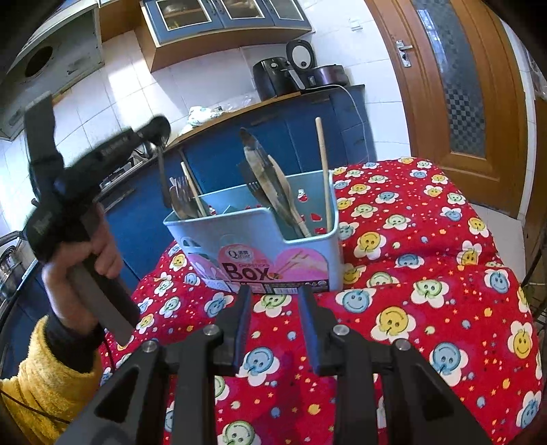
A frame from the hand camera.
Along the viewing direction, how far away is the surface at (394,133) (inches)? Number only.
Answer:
44.2
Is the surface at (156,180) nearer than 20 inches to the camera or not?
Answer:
no
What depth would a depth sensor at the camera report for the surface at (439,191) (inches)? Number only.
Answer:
10.1
